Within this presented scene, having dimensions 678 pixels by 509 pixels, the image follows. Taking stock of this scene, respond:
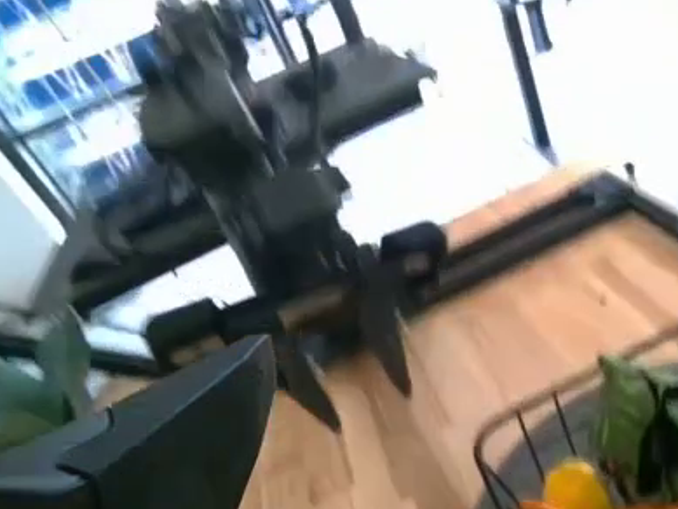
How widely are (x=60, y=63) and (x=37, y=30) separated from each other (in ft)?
0.58

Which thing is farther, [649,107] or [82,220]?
[649,107]

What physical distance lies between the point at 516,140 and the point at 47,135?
2.55m

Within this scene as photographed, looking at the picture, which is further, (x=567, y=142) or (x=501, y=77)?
(x=501, y=77)

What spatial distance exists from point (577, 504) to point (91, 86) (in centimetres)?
358.1

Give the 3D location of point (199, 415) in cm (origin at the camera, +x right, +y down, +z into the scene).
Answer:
(-1.9, 2.3, 8.3)

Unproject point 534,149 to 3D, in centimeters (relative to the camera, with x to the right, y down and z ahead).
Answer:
(95.4, -51.6, 264.5)

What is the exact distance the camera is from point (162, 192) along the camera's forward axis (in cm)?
109.1

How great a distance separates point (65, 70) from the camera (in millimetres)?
3309

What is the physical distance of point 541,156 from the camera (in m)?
2.56

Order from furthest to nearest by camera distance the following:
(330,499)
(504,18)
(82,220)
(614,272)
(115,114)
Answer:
(115,114) > (504,18) > (82,220) > (614,272) > (330,499)

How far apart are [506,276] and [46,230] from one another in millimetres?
3253

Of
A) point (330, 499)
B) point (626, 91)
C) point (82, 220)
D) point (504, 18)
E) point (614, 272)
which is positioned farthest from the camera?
point (626, 91)

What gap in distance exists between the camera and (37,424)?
0.51m

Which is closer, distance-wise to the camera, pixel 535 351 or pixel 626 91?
pixel 535 351

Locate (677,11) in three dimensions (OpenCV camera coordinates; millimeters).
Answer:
(2218, -1611, 3397)

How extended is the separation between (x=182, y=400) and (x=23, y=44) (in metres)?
3.68

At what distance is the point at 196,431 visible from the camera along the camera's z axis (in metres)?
0.08

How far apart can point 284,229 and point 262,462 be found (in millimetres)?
316

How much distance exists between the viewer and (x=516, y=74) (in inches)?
101.73

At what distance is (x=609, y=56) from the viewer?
129.16 inches

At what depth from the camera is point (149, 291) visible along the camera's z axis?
3.266 ft

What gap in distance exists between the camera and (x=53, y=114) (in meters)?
3.36
